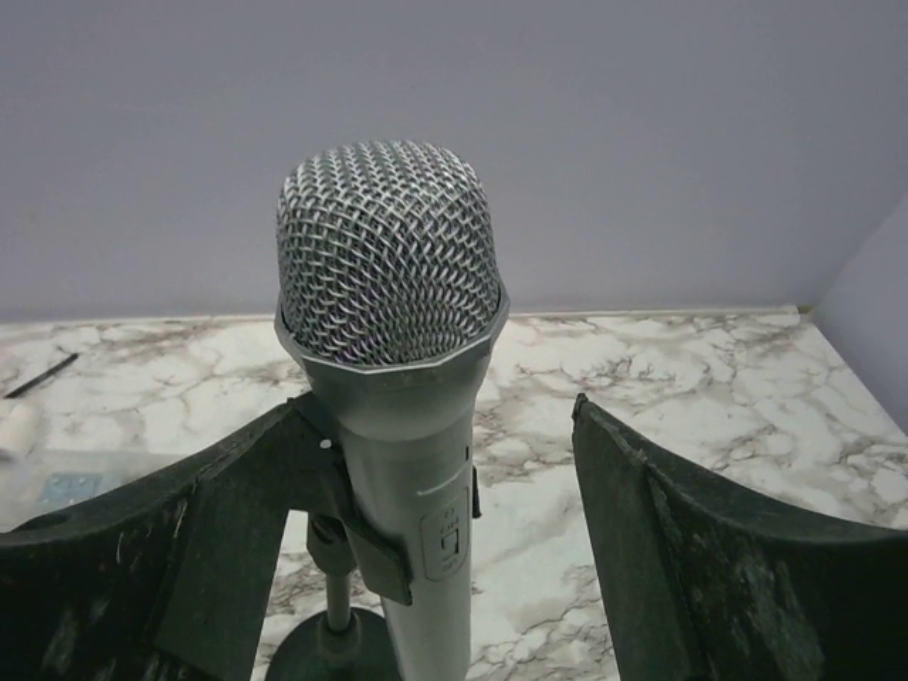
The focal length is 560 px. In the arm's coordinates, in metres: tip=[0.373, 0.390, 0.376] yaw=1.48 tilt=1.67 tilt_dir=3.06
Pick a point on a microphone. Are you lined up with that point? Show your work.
Microphone: at (392, 308)
Where the gripper would land if lowered vertically: (435, 417)
Error right in the picture ≈ -0.012 m
Error up in the picture ≈ -0.016 m, ignoring height (the point only appears above the landing spot because of the viewpoint)
Picture right, in the arm's axes = (cos(yaw), sin(yaw)) = (cos(1.48), sin(1.48)) = (0.091, 0.996)
Picture up, in the arm's axes = (-sin(yaw), cos(yaw)) = (-0.996, 0.091)
Move = error right * picture right + error up * picture up = -0.012 * (0.091, 0.996) + (-0.016) * (-0.996, 0.091) = (0.015, -0.013) m
New position = tip + move = (0.373, 0.390) + (0.015, -0.013) = (0.388, 0.377) m
Length of the move = sqrt(0.015^2 + (-0.013)^2) = 0.01985 m
Lined up (within 0.02 m)? 0.01985 < 0.02, so yes
